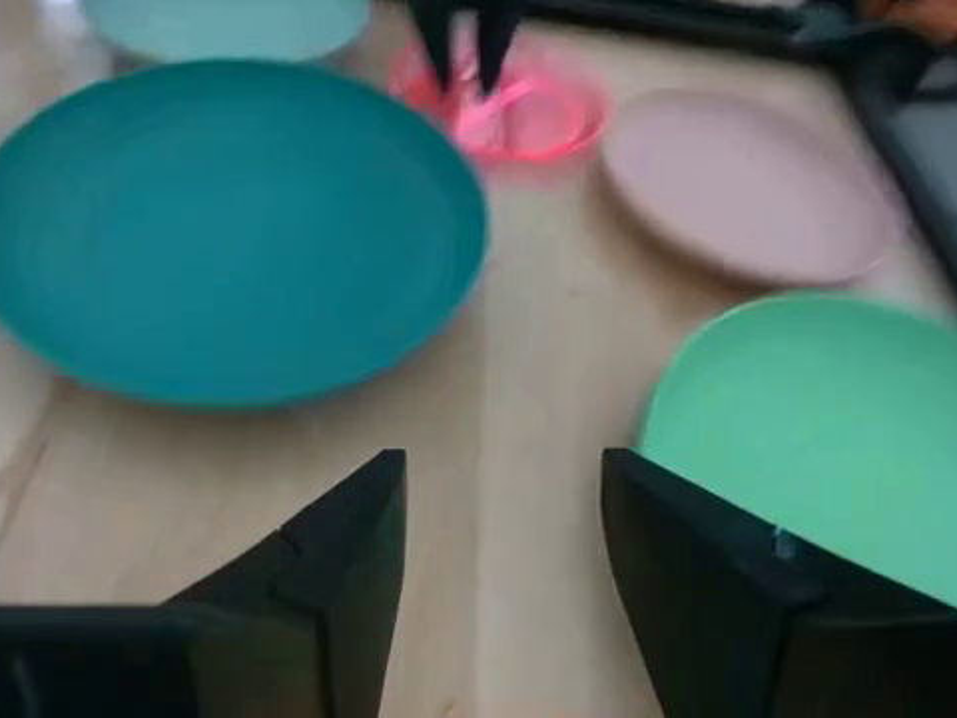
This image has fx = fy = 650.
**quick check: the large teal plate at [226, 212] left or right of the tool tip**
left

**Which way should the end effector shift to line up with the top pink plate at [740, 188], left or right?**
right

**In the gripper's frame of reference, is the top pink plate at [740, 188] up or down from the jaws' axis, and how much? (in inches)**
up by 0.4

